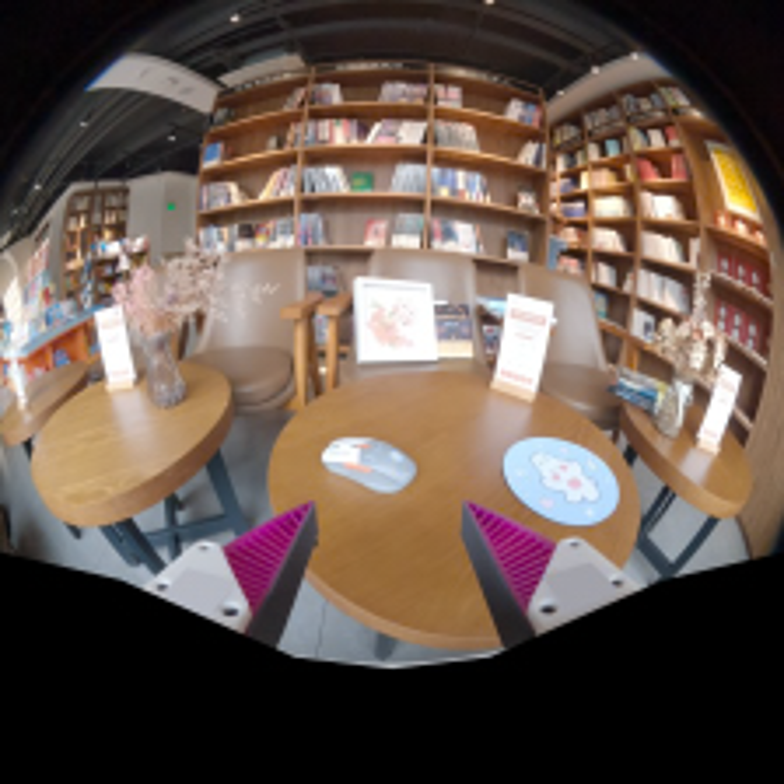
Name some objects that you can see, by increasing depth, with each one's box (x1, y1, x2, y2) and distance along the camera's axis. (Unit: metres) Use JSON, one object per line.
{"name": "computer mouse", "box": [322, 438, 416, 494], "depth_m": 0.373}
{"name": "round blue mouse pad", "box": [504, 438, 620, 525], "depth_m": 0.389}
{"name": "dried pink flowers", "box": [112, 242, 224, 336], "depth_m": 0.395}
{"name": "glass vase", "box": [144, 332, 186, 410], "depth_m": 0.484}
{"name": "white sign stand", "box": [490, 294, 553, 402], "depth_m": 0.626}
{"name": "white framed picture", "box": [354, 276, 438, 364], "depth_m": 1.033}
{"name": "book", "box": [434, 301, 472, 357], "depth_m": 1.119}
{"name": "brown leather chair", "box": [518, 266, 620, 434], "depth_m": 1.127}
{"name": "brown leather chair", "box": [189, 248, 322, 413], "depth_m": 1.163}
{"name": "brown leather chair", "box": [318, 248, 490, 388], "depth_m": 1.164}
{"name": "book", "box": [350, 172, 374, 192], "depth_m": 1.786}
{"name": "book", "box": [508, 231, 528, 262], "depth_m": 1.879}
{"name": "book", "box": [364, 220, 388, 245], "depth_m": 1.988}

